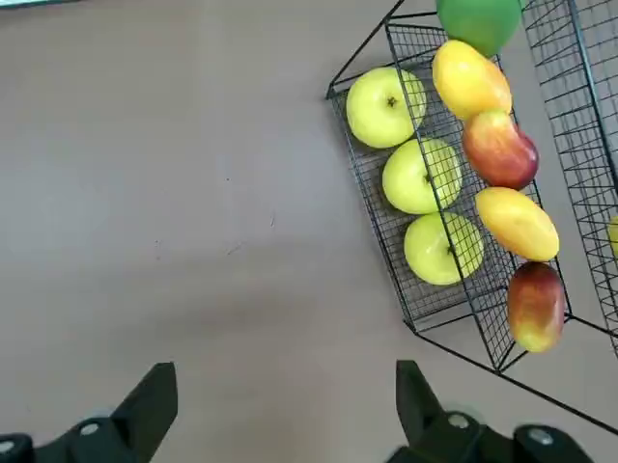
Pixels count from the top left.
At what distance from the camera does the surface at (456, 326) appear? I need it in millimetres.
625 mm

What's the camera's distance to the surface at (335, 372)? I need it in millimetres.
631 mm

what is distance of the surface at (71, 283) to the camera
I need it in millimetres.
611 mm

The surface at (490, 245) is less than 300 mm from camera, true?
nope

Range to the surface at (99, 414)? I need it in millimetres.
628 mm

